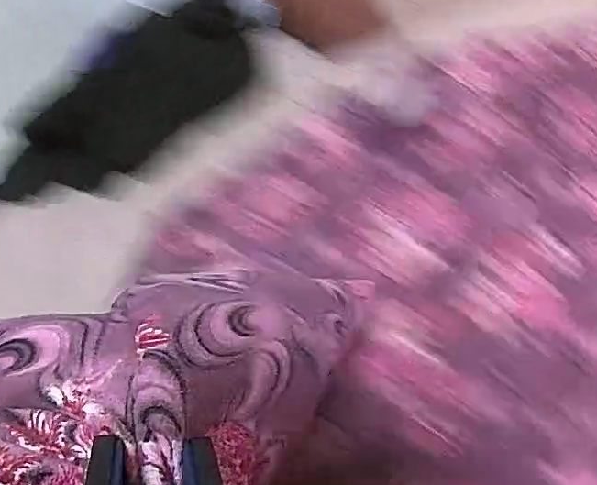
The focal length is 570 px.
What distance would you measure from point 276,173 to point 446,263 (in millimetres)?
152

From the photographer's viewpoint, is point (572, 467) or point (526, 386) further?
point (526, 386)

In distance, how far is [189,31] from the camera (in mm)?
503

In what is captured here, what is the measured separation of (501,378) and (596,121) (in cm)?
16.0

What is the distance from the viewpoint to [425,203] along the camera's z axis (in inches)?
12.80

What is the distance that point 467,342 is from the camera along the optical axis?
0.25 meters

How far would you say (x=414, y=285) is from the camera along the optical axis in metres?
0.29

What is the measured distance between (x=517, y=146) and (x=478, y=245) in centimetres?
6.9

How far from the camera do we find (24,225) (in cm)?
60.7

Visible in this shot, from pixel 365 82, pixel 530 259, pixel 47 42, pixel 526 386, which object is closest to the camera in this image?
pixel 526 386

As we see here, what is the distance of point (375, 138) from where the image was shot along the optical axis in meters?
0.38

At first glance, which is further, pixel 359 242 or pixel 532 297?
pixel 359 242

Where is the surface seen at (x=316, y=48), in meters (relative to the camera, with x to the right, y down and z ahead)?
(0.026, -0.192, 0.544)

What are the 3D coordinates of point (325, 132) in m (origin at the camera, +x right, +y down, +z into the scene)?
(0.021, -0.078, 0.404)

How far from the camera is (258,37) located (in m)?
0.53

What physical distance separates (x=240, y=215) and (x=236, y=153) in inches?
4.61

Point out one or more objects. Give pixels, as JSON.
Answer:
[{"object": "cloth", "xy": [567, 333]}]

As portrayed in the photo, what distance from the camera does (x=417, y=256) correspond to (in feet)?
1.00
